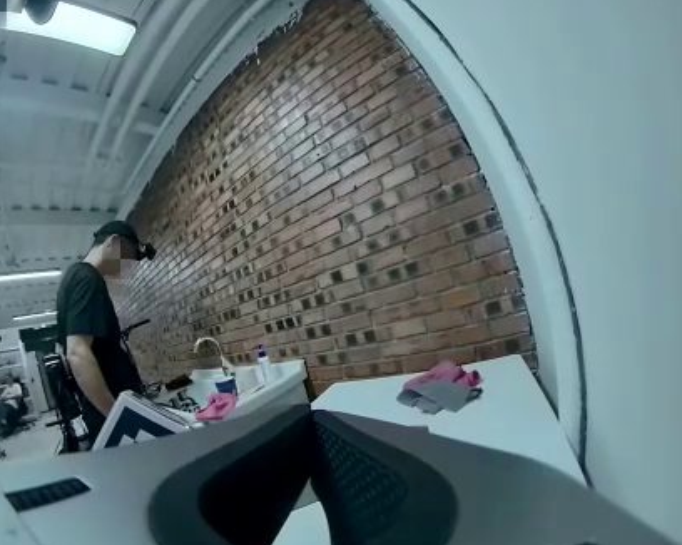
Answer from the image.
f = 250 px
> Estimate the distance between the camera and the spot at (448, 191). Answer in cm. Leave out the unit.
73.3
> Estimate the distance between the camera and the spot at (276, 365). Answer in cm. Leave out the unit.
107.2
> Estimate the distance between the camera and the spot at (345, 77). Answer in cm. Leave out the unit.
86.2
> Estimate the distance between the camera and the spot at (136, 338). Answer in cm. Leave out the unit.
209.7
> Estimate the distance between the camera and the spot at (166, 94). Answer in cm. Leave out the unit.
147.1
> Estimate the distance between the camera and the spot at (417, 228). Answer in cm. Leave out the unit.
78.6
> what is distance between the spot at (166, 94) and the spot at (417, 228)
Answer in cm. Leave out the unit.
212.4
